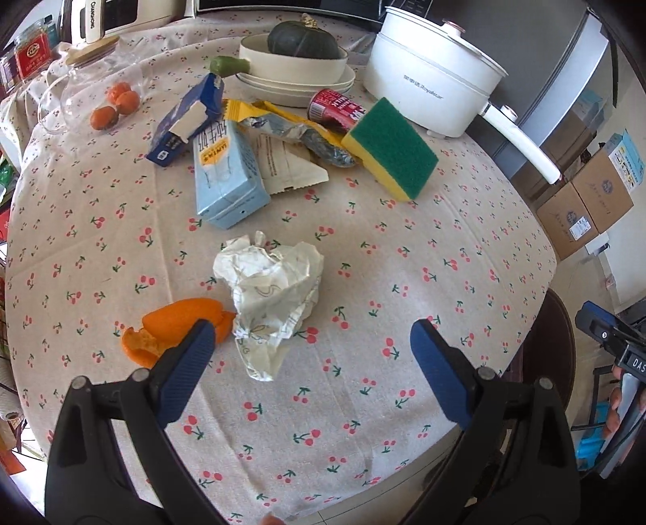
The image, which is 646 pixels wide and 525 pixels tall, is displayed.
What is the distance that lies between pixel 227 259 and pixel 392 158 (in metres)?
0.161

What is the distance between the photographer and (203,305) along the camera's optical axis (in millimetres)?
142

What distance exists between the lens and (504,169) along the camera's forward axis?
17.47 inches

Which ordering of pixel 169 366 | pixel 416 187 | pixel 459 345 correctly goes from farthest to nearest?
1. pixel 416 187
2. pixel 459 345
3. pixel 169 366

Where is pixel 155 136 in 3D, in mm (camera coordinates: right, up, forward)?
(-163, 122, 199)

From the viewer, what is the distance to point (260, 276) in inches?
5.36

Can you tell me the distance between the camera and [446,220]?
24.6 cm

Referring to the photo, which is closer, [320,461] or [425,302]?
[320,461]

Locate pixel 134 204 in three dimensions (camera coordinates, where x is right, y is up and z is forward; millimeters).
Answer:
(-164, 46, 183)

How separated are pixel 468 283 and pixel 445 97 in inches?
10.71

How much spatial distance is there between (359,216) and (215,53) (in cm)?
39.8

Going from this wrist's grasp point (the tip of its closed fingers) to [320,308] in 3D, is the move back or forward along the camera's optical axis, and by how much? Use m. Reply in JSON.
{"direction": "forward", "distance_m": 0.049}

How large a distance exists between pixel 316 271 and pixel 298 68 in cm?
24.2

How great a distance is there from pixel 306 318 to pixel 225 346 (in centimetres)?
6.1

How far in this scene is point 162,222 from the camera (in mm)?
183

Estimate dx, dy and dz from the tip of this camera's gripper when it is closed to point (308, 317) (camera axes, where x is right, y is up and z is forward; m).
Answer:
(-0.002, -0.011, 0.044)

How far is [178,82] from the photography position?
28.5 centimetres

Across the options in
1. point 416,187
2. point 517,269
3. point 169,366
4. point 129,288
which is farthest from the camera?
point 517,269

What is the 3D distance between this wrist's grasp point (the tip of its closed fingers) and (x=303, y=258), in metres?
0.036

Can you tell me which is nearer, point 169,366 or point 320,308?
point 169,366

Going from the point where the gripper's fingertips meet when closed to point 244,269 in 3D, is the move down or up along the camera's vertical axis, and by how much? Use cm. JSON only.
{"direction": "up", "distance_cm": 2.6}

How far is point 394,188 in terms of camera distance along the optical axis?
0.220m

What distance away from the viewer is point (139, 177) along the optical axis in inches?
7.79

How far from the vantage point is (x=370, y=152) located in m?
0.196

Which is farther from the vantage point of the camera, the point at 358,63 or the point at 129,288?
the point at 358,63

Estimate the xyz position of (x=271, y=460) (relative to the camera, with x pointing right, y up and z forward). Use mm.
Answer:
(-27, -137, 121)

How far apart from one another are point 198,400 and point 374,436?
0.406 ft
